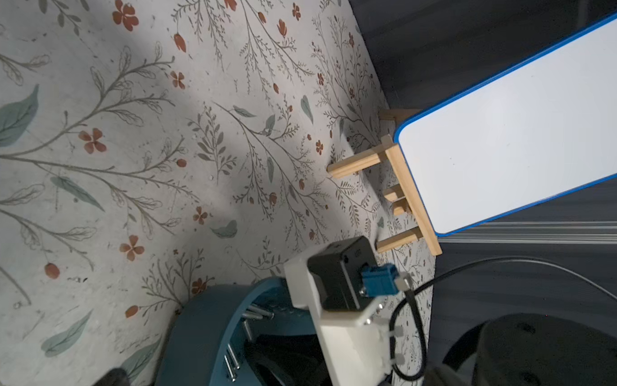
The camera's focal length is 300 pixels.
farther one between pixel x=548, y=275 and pixel x=191, y=126 ... pixel x=548, y=275
pixel x=318, y=361 observed depth (centimeters) ... 19.9
sensor-to-pixel x=351, y=253 distance (centimeters) ... 17.1
pixel x=77, y=204 distance from lens (centimeters) ... 15.0
sensor-to-pixel x=94, y=88 distance (centimeters) ... 16.3
depth at pixel x=13, y=111 (centimeters) ... 13.1
